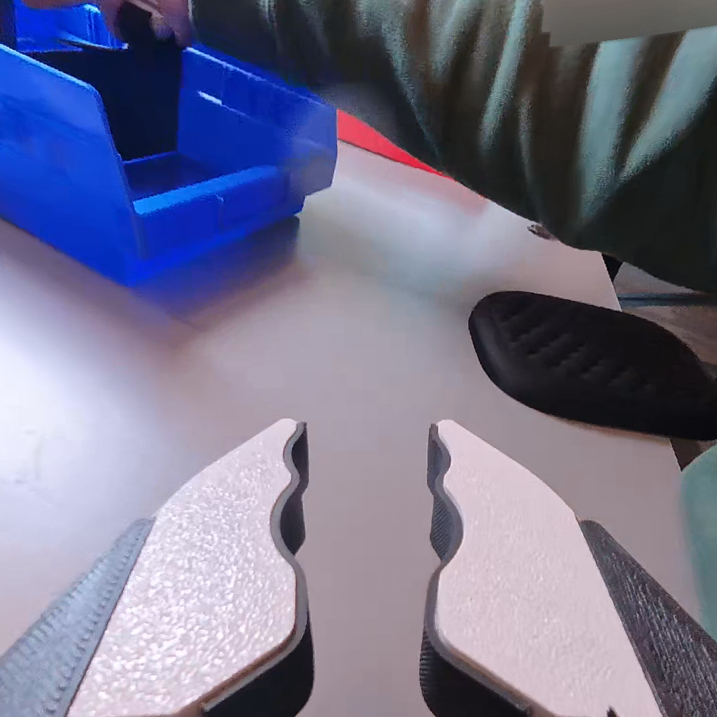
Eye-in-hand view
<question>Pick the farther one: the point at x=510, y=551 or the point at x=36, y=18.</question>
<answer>point at x=36, y=18</answer>
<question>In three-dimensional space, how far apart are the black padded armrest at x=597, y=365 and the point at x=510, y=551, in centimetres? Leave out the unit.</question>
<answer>29.3</answer>
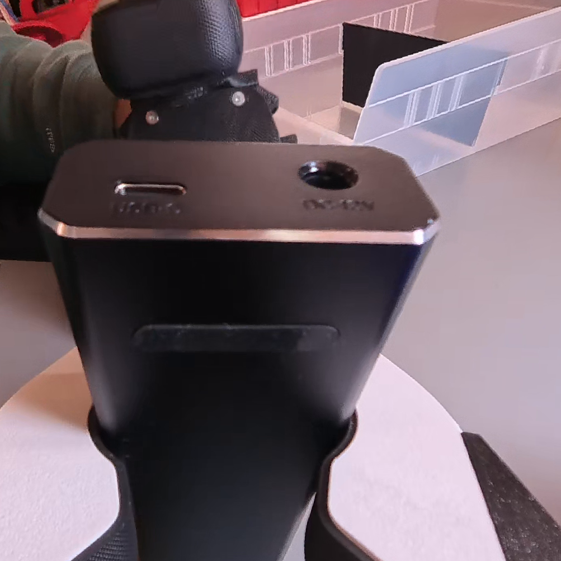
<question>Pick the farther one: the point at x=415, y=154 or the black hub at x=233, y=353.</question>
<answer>point at x=415, y=154</answer>
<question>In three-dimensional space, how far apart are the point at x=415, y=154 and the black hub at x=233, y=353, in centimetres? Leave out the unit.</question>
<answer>38.7</answer>
